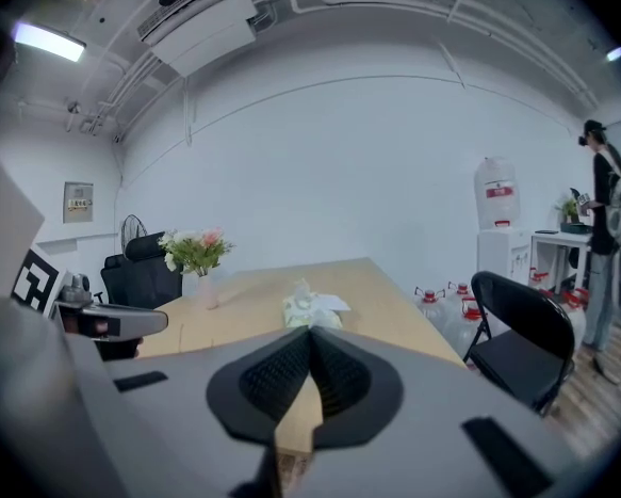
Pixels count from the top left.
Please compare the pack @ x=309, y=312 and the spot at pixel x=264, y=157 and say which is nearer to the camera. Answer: Looks like the pack @ x=309, y=312.
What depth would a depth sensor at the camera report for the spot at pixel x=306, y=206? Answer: About 1031 millimeters from the camera.
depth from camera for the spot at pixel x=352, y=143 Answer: Somewhere near 928 millimeters.
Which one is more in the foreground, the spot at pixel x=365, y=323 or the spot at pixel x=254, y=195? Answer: the spot at pixel x=365, y=323
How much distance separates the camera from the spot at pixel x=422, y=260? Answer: Roughly 922 millimeters from the viewpoint.
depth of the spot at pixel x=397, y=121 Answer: About 844 millimeters.
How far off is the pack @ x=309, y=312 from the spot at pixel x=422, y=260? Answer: They're about 964 millimeters apart.
